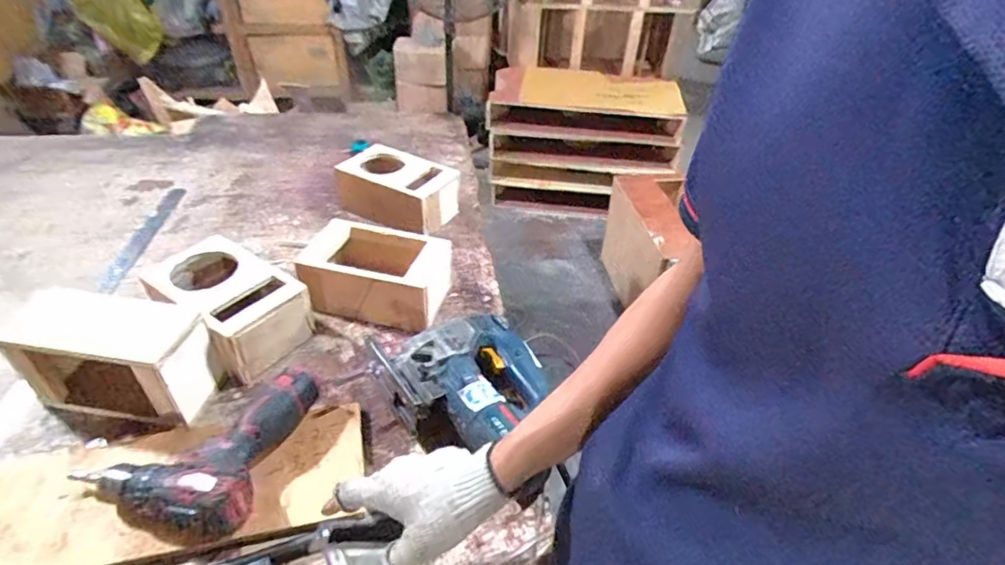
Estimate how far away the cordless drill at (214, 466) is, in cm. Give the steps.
Opposite edges: (98, 493), (319, 387)
Physical size ≈ 26.9 cm
Size in pixels = sqrt((319 - 98)^2 + (493 - 387)^2) = 245 px
Focal length ≈ 540 px
Distance from the camera = focal length * physical size / size in pixels = 540 * 26.9 / 245 = 59.3 cm
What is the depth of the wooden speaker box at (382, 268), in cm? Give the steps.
Opposite edges: (294, 259), (449, 289)
Physical size ≈ 23.7 cm
Size in pixels = sqrt((449 - 294)^2 + (289 - 259)^2) = 158 px
Distance from the camera = focal length * physical size / size in pixels = 540 * 23.7 / 158 = 81.0 cm
